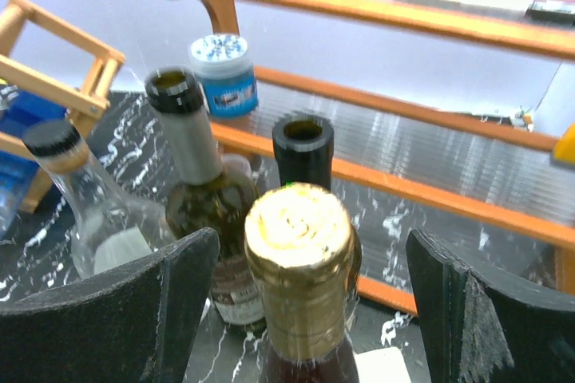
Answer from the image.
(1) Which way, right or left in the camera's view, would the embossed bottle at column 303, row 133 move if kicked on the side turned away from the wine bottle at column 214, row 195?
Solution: left
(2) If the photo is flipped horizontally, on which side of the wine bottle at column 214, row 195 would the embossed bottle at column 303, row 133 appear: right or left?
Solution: left
